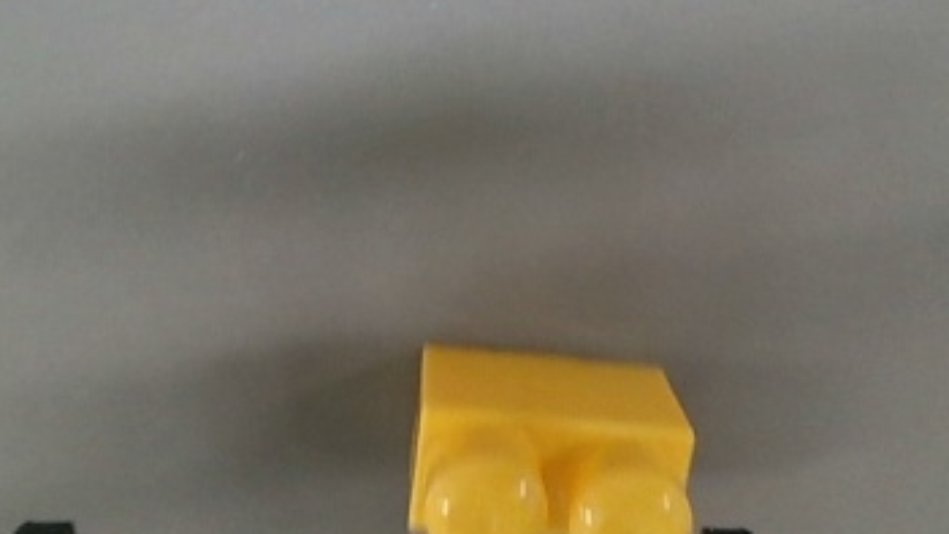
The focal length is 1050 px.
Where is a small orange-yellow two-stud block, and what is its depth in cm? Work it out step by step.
Pixel: (562, 451)
Edge pixels: (416, 453), (686, 477)
Apparent size = √((686 - 416)² + (477 - 453)²) = 271 px
True size ≈ 6.1 cm
Depth = focal length · true size / apparent size = 1050 · 6.1 / 271 = 23.6 cm
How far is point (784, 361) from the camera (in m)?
0.27
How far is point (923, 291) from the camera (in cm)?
27.0
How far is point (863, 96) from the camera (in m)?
0.26
